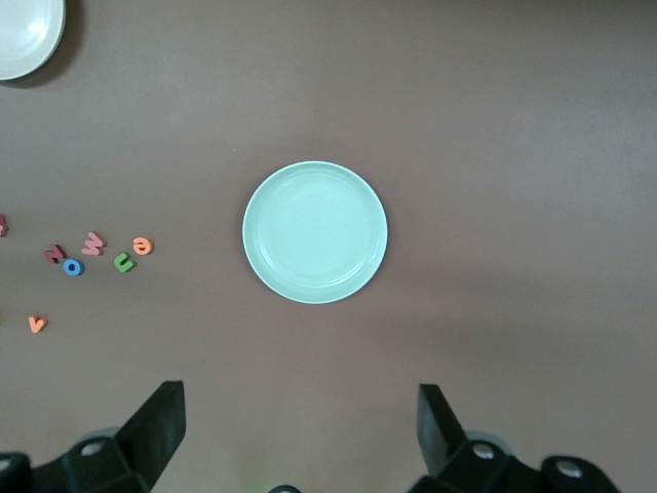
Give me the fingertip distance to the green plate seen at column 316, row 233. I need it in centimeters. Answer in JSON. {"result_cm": 41.0}
